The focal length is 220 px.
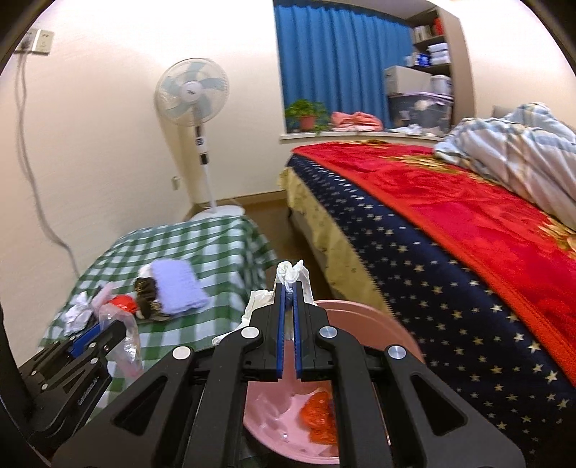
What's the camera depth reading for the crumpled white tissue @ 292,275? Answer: roughly 13.1 centimetres
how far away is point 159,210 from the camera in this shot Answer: roughly 100.5 centimetres
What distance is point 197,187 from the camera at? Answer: roughly 152.4 centimetres
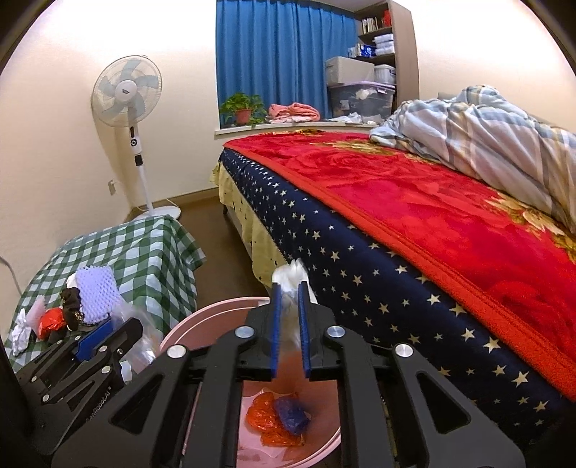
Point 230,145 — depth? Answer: roughly 85.3 centimetres
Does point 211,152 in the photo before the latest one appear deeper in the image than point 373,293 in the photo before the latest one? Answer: yes
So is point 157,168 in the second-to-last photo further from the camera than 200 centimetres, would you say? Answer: no
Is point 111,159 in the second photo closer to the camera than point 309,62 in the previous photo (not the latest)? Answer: yes
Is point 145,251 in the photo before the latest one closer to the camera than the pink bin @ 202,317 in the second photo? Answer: no
